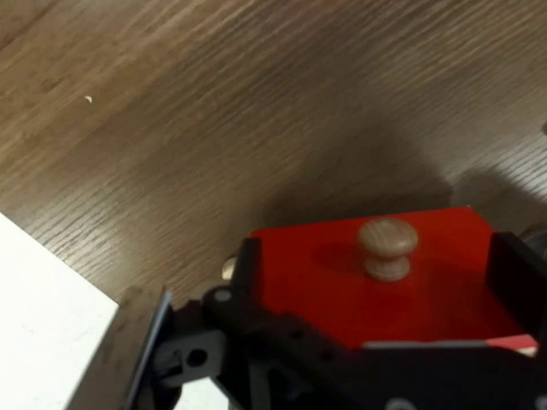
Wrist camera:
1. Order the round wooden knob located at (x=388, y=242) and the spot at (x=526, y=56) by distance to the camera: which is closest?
That's the round wooden knob located at (x=388, y=242).
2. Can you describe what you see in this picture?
A red block or box with a round wooden knob on top sits between black gripper jaws over a brown wood-grain surface, with a white area at the lower left.
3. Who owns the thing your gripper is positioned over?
I can't tell who owns it from a photo.
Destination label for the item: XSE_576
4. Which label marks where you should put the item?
XSE_576
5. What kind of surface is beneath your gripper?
A brown wood-grain surface.
